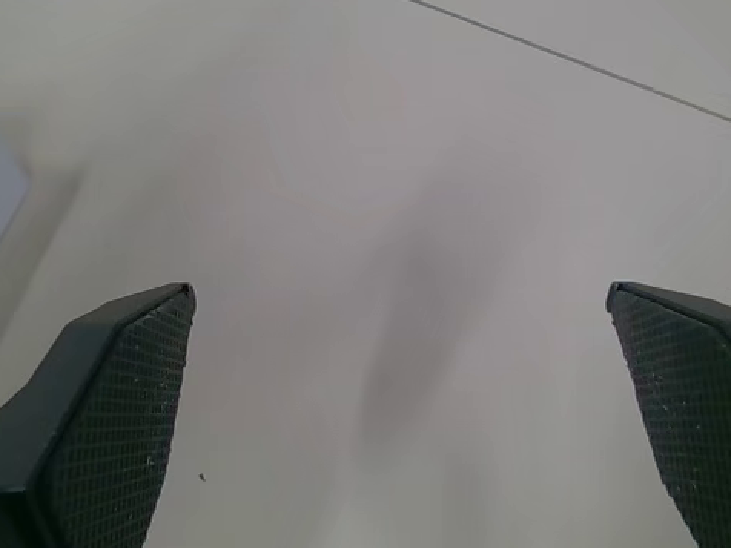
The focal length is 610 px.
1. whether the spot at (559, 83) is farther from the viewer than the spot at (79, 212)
Yes.
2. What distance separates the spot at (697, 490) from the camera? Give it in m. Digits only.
0.079
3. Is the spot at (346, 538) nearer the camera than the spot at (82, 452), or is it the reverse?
spot at (82, 452)
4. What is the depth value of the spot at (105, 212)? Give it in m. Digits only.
0.182
